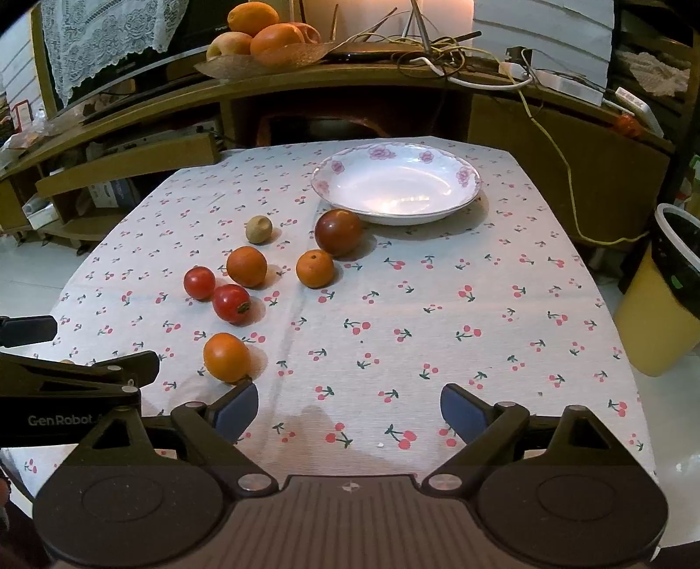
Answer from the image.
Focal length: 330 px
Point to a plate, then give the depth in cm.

(396, 216), 26.1 cm

